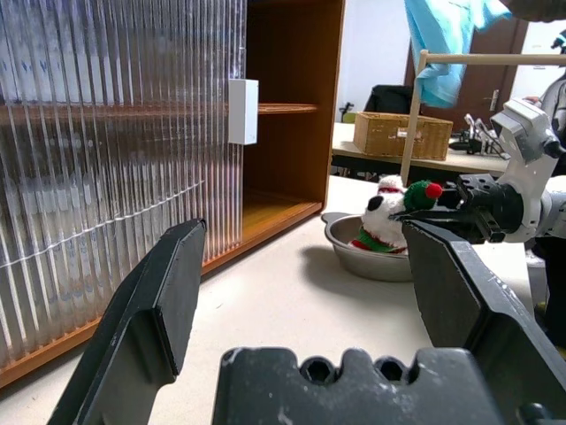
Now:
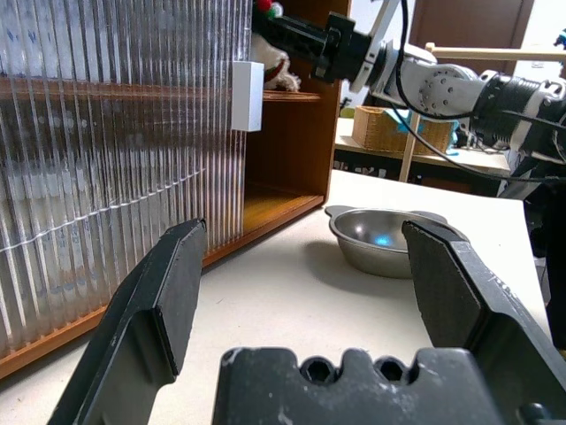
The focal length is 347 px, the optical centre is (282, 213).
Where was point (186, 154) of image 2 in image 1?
[185, 167]
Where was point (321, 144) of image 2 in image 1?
[318, 153]
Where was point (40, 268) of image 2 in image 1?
[51, 277]
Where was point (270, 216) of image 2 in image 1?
[269, 223]
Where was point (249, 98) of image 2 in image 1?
[245, 113]
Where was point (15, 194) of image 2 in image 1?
[29, 209]
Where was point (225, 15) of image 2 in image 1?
[221, 37]
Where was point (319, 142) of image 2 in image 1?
[316, 151]
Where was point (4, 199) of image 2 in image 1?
[19, 214]
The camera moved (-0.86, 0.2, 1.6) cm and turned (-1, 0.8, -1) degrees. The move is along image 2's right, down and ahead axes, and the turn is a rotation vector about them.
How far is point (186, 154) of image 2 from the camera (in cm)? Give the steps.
Match in image 1: (185, 167)
Lens distortion: small
With the camera's turn undone = (185, 167) rotated by (1, -0.8, 1) degrees = (180, 159)
Shift in x = 180 − 186 = -6 px, too small to triangulate
Depth ≈ 28.6 cm
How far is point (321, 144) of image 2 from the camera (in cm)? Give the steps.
Match in image 1: (318, 153)
Lens distortion: small
With the camera's turn undone = (318, 153) rotated by (1, -0.8, 1) degrees = (314, 147)
Shift in x = 314 − 321 = -7 px, too small to triangulate
Depth ≈ 52.5 cm
